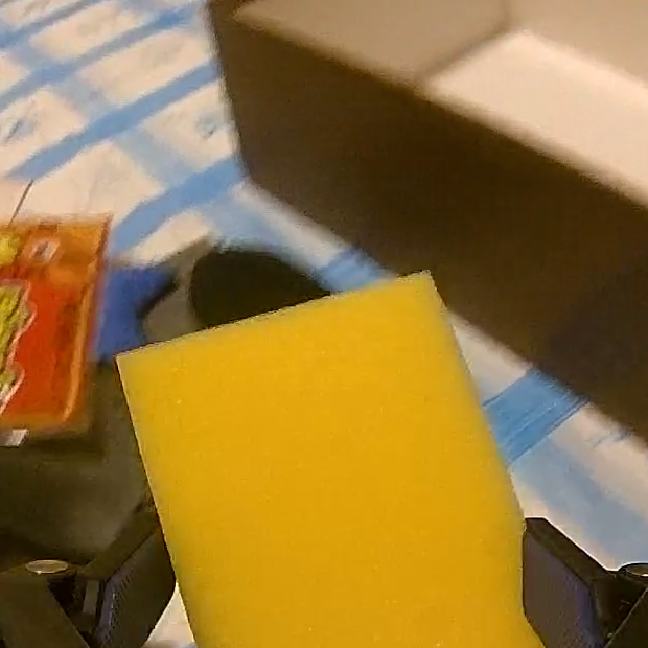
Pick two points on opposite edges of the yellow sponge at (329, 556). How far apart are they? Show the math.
Physical size ≈ 6.0 cm
Edges: (183, 597), (516, 504)
Size in the image = √((516 − 183)² + (597 − 504)²) = 346 px
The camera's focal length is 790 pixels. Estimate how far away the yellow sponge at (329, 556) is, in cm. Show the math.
Distance = focal length × physical size ÷ size in the image = 790 × 6.0 ÷ 346 = 13.7 cm
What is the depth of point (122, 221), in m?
0.437
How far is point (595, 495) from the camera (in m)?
0.295
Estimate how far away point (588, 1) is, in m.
0.464
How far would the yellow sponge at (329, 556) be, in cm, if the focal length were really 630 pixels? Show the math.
Distance = focal length × physical size ÷ size in the image = 630 × 6.0 ÷ 346 = 10.9 cm
